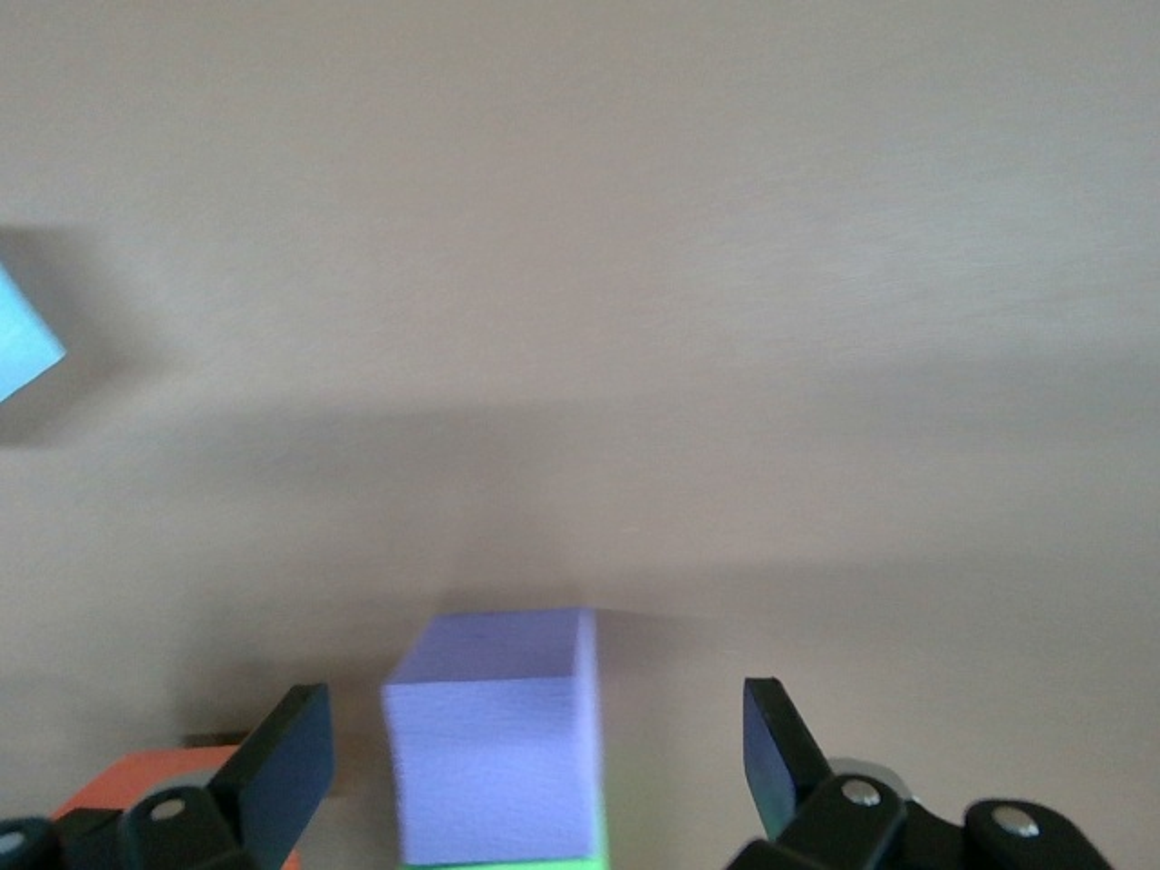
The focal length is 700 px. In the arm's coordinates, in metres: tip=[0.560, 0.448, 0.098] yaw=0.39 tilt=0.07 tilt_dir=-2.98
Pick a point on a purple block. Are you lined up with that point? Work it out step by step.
Purple block: at (493, 698)
Going straight down, the gripper lands at: (569, 571)
Error right in the picture ≈ -0.019 m
Error up in the picture ≈ -0.022 m
Picture right, in the arm's axes = (cos(yaw), sin(yaw)) = (cos(0.39), sin(0.39)) = (0.925, 0.380)
Picture up, in the arm's axes = (-sin(yaw), cos(yaw)) = (-0.380, 0.925)
Move = error right * picture right + error up * picture up = -0.019 * (0.925, 0.380) + (-0.022) * (-0.380, 0.925) = (-0.009, -0.028) m
New position = tip + move = (0.560, 0.448) + (-0.009, -0.028) = (0.551, 0.420) m
Distance to move = sqrt((-0.009)^2 + (-0.028)^2) = 0.029 m
Lined up (within 0.02 m)? 0.029 >= 0.02, so no
